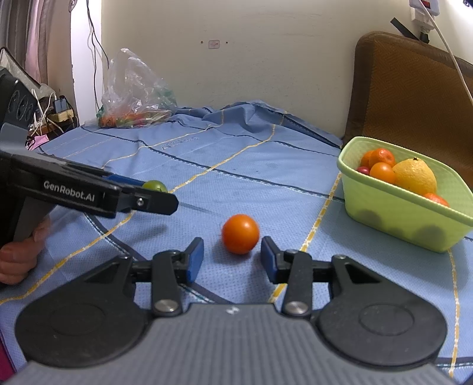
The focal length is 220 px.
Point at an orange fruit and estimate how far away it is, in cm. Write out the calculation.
Pixel: (240, 232)
Edges: (226, 248), (254, 220)
Apparent size = √((254 − 226)² + (248 − 220)²) = 40 px
Physical size ≈ 2.9 cm
Distance = focal length × physical size / apparent size = 220 × 2.9 / 40 = 15.9 cm
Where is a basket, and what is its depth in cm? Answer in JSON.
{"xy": [393, 210], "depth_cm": 15.4}
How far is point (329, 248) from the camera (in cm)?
16.7
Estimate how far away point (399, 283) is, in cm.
12.4
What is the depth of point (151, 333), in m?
0.045
